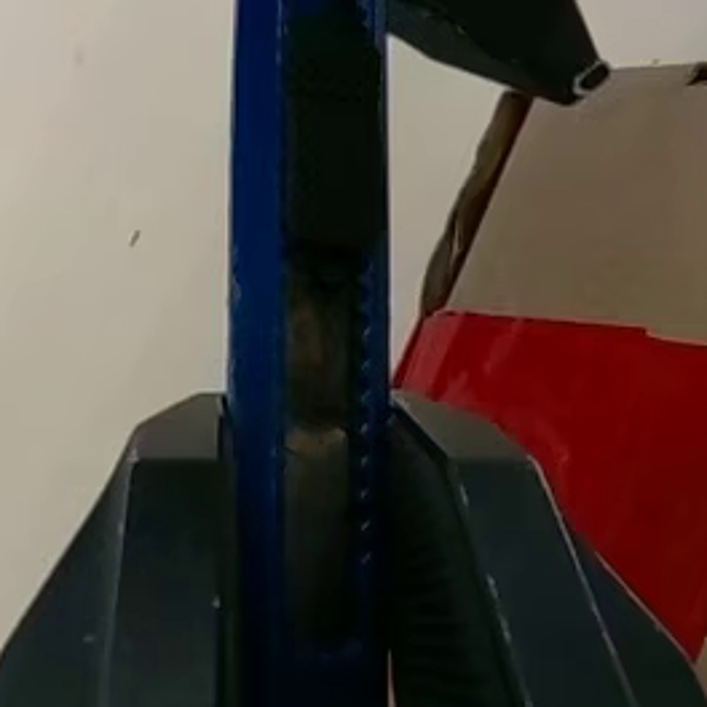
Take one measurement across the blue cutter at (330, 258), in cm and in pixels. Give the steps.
Physical size ≈ 1.3 cm
Edges: (232, 258), (387, 259)
Apparent size = √((387 − 232)² + (259 − 258)²) = 155 px
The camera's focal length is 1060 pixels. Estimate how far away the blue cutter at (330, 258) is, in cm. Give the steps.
Distance from the camera = focal length × physical size / apparent size = 1060 × 1.3 / 155 = 8.9 cm
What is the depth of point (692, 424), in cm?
14.1
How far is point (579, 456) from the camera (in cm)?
15.1
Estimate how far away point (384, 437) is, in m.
0.086
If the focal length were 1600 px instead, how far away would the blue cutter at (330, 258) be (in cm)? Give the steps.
Distance from the camera = focal length × physical size / apparent size = 1600 × 1.3 / 155 = 13.4 cm
